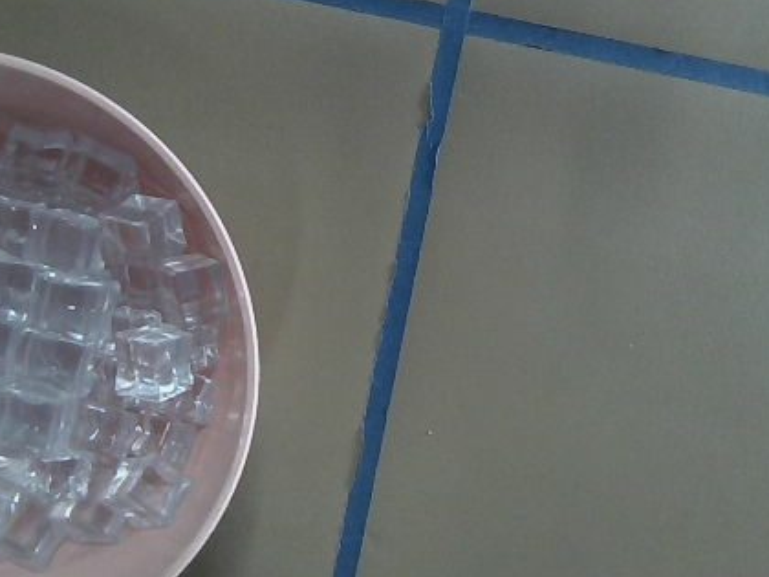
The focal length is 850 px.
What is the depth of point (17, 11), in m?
0.355
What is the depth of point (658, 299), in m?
0.370
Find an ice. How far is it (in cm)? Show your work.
Pixel: (151, 352)
Endpoints: (154, 326), (154, 400)
Apparent size = 400 - 326 = 74 px
True size ≈ 2.8 cm
Distance from the camera = focal length * true size / apparent size = 850 * 2.8 / 74 = 32.2 cm
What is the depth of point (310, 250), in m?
0.365
